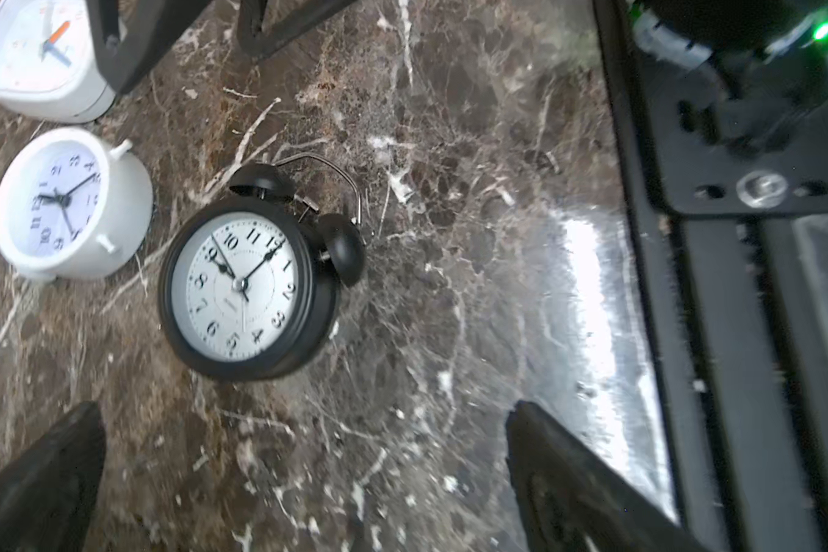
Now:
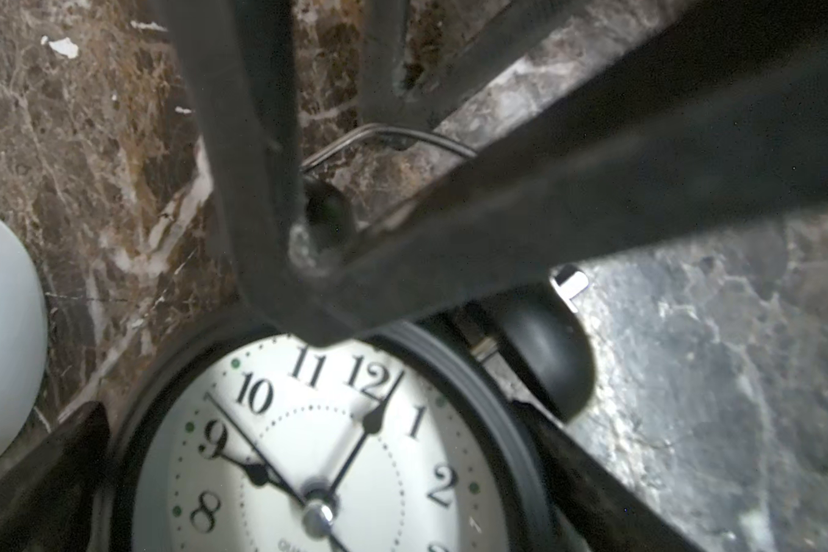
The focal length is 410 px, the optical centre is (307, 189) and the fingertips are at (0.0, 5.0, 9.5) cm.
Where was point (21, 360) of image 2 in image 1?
[138, 223]
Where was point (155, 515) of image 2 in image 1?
[182, 277]
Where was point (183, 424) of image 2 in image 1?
[201, 246]
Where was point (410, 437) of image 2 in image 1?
[283, 270]
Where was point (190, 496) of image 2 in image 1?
[197, 273]
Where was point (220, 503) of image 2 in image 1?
[207, 278]
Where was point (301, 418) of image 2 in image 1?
[246, 254]
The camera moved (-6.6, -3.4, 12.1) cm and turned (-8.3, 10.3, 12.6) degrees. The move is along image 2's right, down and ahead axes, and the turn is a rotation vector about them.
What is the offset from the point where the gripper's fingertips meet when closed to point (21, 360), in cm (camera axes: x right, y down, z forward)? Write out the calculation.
Match in image 1: (138, 223)
Lens distortion: small
Without the rotation = (138, 223) rotated by (8.3, -10.3, -12.6) degrees = (53, 212)
Shift in y = 212 - 360 = -148 px
Pixels from centre = 212 - 189 = 23 px
Depth = (focal length * move down - pixels from centre * move ahead) / shift = (410 * (-3.4) - 23 * 12.1) / (-148) = (-1394 - 278.3) / (-148) = -1672.3 / (-148) = 11.3 cm
Right of the camera: about -7.9 cm
Down from the camera: about 4.4 cm
Offset = (right, down, depth) - fingertips = (-7.9, 4.4, 11.3) - (0.0, 5.0, 9.5) = (-7.9, -0.6, 1.8) cm
Between the fingers? no
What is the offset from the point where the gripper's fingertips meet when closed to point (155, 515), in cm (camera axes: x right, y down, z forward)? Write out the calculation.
Match in image 1: (182, 277)
Lens distortion: small
Without the rotation = (182, 277) rotated by (8.3, -10.3, -12.6) degrees = (118, 255)
Shift in y = 255 - 515 = -260 px
Pixels from centre = 255 - 189 = 66 px
Depth = (focal length * move down - pixels from centre * move ahead) / shift = (410 * (-3.4) - 66 * 12.1) / (-260) = (-1394 - 798.6) / (-260) = -2192.6 / (-260) = 8.4 cm
Right of the camera: about -3.1 cm
Down from the camera: about 6.3 cm
Offset = (right, down, depth) - fingertips = (-3.1, 6.3, 8.4) - (0.0, 5.0, 9.5) = (-3.1, 1.3, -1.1) cm
Between the fingers? maybe
